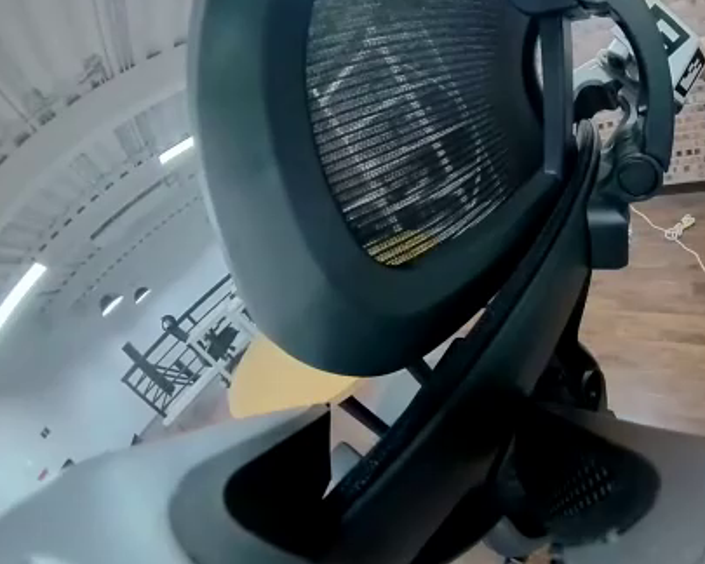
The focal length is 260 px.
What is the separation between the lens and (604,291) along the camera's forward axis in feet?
3.242

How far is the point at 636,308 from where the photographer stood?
78.4cm

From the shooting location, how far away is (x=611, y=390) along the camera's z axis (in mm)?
669

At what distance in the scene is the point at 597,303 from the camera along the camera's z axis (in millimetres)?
976

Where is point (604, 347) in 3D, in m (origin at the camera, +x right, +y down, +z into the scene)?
(1.105, 0.310, 0.808)

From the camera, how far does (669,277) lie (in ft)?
2.334

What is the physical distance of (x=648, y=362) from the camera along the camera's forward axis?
0.607 meters

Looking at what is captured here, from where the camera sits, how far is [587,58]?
37.74 inches

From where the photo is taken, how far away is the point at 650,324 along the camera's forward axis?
2.251ft

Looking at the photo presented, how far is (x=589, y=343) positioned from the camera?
2.893 feet
